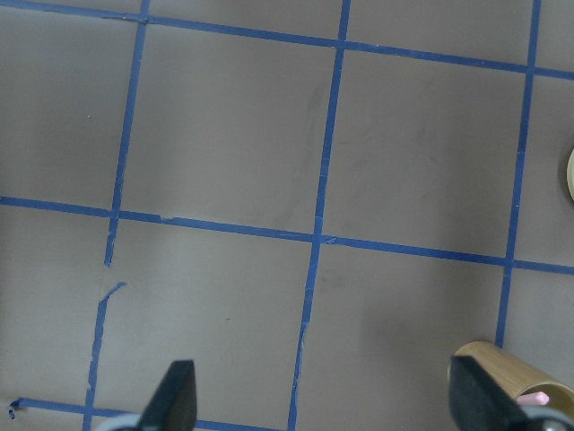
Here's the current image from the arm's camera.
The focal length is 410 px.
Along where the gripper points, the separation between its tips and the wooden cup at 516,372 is 0.239 metres.
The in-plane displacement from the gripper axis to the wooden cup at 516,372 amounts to 0.212 metres to the right and 0.120 metres down.
